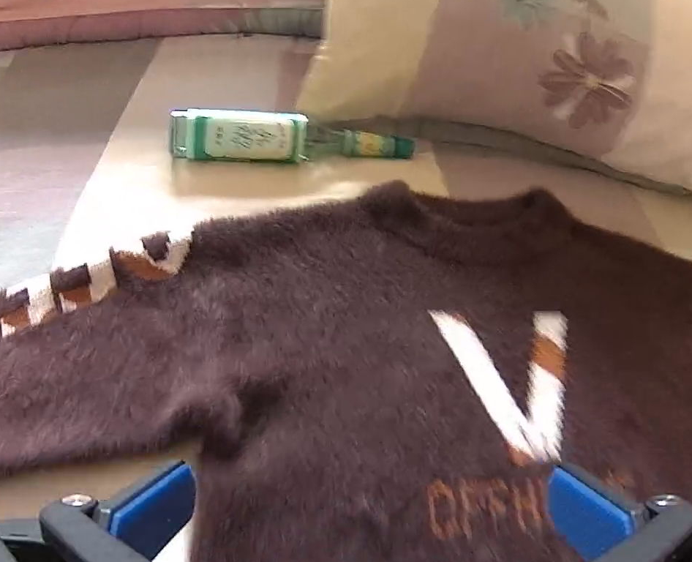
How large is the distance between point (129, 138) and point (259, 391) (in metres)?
0.35

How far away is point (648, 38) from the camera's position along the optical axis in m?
0.50

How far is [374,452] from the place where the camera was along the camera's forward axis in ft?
1.07

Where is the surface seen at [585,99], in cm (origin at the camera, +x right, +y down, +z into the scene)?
(25.5, -20.3, 52.8)

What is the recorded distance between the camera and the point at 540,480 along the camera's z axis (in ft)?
1.05

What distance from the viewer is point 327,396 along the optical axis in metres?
0.35

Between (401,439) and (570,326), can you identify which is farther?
(570,326)

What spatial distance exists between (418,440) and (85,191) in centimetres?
38.2

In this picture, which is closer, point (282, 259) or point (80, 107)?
point (282, 259)

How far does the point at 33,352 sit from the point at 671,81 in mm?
676

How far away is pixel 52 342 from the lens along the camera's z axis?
1.139 ft

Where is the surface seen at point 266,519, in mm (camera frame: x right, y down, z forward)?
(-47, 135, 288)

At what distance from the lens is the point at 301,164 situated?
0.54m

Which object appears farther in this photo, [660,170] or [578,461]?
[660,170]

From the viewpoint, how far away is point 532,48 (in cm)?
51.1

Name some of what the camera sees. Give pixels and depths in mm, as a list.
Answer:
- pillow [562,28]: 502 mm
- striped bedsheet [14,137]: 535 mm
- brown sweater [350,357]: 374 mm
- green bottle [248,137]: 510 mm

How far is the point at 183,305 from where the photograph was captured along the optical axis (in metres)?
0.39

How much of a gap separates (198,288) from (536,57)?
408 mm
